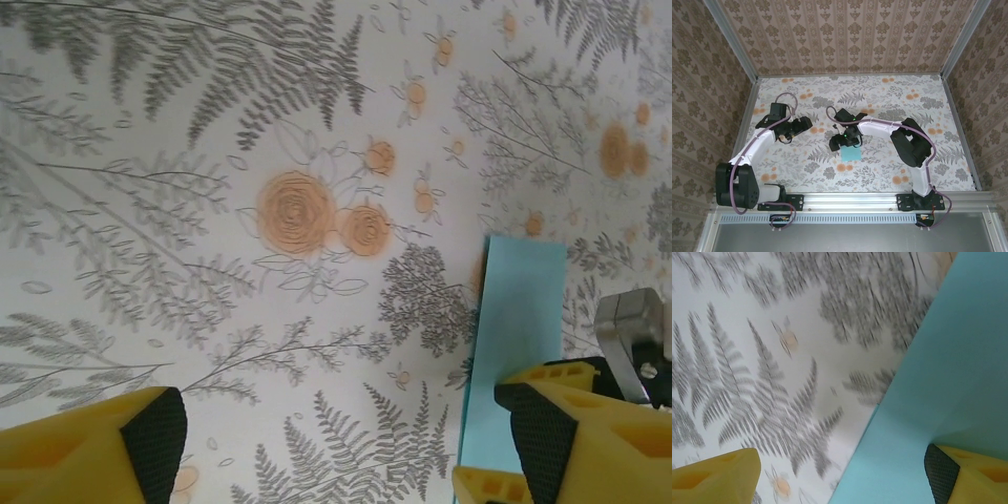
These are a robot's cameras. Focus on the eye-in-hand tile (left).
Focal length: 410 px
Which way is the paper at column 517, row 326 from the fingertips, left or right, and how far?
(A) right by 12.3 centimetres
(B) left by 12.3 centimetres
A
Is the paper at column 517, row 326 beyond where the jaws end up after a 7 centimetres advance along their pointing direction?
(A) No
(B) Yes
B
